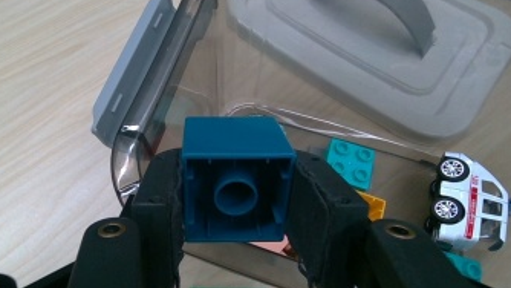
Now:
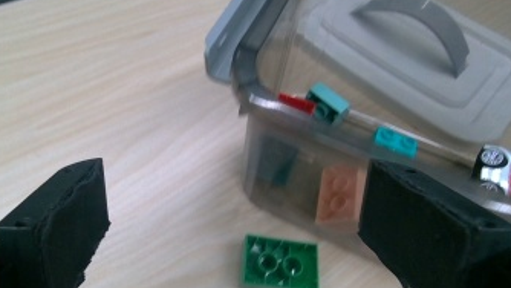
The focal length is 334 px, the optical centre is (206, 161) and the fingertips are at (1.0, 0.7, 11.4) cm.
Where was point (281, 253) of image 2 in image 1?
out of view
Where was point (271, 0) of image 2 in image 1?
[174, 30]
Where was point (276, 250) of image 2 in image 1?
out of view
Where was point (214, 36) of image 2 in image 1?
[107, 97]
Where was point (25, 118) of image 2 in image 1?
out of view
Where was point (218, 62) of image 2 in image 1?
[111, 134]
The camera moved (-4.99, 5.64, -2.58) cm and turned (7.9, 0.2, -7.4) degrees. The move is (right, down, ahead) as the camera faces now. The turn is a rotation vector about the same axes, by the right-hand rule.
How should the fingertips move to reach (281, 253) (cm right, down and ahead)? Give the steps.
In image 1: out of view, so can't triangulate
Estimated depth ~ 22.5 cm
Right of the camera = (x - centre x) * depth / focal length = (281 - 206) * 22.5 / 334 = 5.1 cm
Down from the camera = (y - centre y) * depth / focal length = (253 - 161) * 22.5 / 334 = 6.2 cm
Offset = (right, down, depth) - fingertips = (5.1, 6.2, 22.5) - (1.0, 0.7, 11.4) = (4.1, 5.5, 11.1) cm
Between the fingers? no
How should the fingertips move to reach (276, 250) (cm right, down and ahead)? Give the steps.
In image 1: out of view, so can't triangulate
Estimated depth ~ 22.6 cm
Right of the camera = (x - centre x) * depth / focal length = (276 - 206) * 22.6 / 334 = 4.7 cm
Down from the camera = (y - centre y) * depth / focal length = (250 - 161) * 22.6 / 334 = 6.0 cm
Offset = (right, down, depth) - fingertips = (4.7, 6.0, 22.6) - (1.0, 0.7, 11.4) = (3.7, 5.3, 11.2) cm
Between the fingers? no
